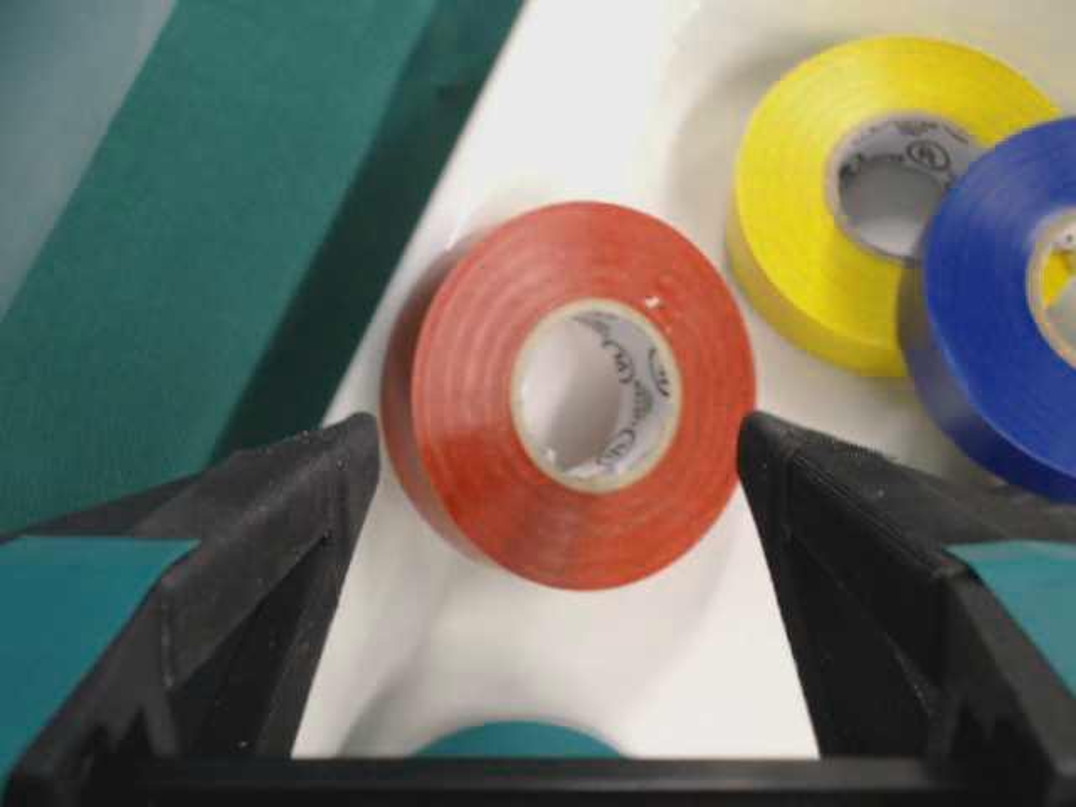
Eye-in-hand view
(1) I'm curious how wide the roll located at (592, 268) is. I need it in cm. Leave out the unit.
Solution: 7.4
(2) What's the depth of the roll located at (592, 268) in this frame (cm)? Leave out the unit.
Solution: 20.1
